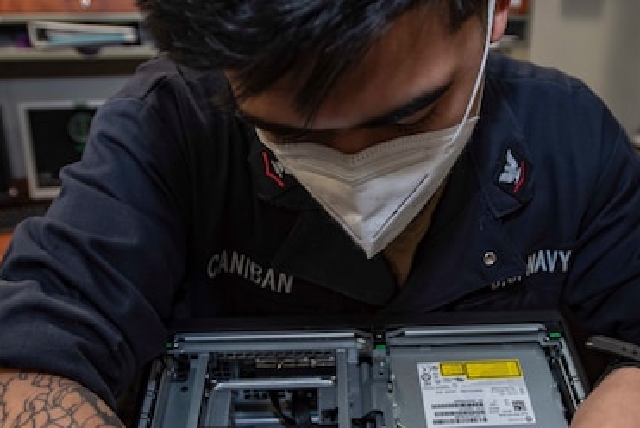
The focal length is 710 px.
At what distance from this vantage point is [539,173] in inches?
44.7

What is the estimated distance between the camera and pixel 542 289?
1.14 meters

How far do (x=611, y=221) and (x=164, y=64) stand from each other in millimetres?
740

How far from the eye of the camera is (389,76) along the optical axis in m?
0.67

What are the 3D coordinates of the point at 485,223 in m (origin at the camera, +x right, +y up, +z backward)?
(0.26, -0.02, -1.10)

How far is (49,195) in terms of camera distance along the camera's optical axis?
3174 mm

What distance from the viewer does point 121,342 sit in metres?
0.82

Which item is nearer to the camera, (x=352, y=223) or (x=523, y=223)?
(x=352, y=223)

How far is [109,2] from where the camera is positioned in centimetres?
269

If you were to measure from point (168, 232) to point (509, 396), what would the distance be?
0.52 metres

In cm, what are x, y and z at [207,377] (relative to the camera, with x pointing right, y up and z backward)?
(-13, -19, -84)

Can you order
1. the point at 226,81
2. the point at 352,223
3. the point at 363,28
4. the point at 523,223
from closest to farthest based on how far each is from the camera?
1. the point at 363,28
2. the point at 226,81
3. the point at 352,223
4. the point at 523,223

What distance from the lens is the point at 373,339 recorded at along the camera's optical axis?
0.87 m

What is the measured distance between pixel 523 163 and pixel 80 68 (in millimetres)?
2542

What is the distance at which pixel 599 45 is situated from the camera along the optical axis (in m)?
3.75

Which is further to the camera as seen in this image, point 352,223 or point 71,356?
point 352,223

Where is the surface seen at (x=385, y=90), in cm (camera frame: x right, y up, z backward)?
(6, 11, -67)

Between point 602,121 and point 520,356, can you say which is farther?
point 602,121

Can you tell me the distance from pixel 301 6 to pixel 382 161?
299mm

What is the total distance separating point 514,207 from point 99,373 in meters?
0.66

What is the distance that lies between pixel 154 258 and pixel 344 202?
257 millimetres

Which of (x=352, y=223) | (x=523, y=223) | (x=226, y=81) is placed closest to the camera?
(x=226, y=81)

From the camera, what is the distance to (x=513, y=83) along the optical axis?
1199 mm
